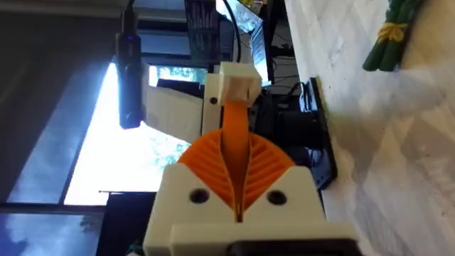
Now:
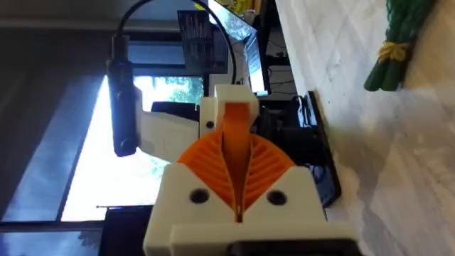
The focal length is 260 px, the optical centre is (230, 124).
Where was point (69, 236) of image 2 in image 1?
[71, 219]
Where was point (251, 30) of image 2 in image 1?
[257, 22]
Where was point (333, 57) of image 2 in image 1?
[335, 43]
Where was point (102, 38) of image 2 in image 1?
[109, 26]
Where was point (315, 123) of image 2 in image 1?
[315, 108]
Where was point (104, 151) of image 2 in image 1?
[108, 138]
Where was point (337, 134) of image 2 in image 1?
[336, 118]
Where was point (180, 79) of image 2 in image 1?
[184, 71]
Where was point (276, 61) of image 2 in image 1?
[281, 52]
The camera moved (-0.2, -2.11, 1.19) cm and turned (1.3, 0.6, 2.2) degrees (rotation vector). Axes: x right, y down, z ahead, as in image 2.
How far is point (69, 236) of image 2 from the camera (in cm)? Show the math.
In image 1: (71, 219)
Lens distortion: small
Without the rotation = (71, 219) rotated by (-1.3, -0.6, -2.2) degrees = (70, 233)
Disparity in y = 233 − 236 = -3 px, too small to triangulate
Depth ≈ 221.5 cm
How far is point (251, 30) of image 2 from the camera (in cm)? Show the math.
In image 1: (257, 22)
Lens distortion: small
Without the rotation = (257, 22) rotated by (-1.3, -0.6, -2.2) degrees = (250, 28)
Disparity in y = 28 − 30 = -2 px, too small to triangulate
Depth ≈ 115.4 cm
